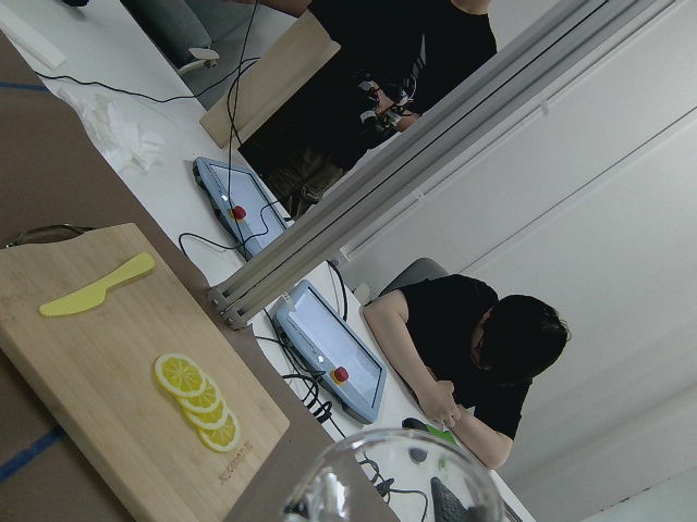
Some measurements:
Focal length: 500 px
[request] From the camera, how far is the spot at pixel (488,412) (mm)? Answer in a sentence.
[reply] The distance from the camera to the spot at pixel (488,412) is 1436 millimetres.
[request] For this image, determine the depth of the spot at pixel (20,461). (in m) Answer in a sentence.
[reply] The distance between the lens and the spot at pixel (20,461) is 0.386 metres.
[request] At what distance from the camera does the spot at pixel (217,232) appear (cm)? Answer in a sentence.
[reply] Seen from the camera, the spot at pixel (217,232) lies at a depth of 103.4 centimetres.
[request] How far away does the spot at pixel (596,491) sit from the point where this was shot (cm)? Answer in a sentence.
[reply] The distance between the lens and the spot at pixel (596,491) is 209.4 centimetres.
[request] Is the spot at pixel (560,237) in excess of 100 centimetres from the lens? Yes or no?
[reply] yes
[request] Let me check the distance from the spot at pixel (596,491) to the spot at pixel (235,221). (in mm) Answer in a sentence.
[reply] Measured point to point, the spot at pixel (596,491) and the spot at pixel (235,221) are 1945 millimetres apart.
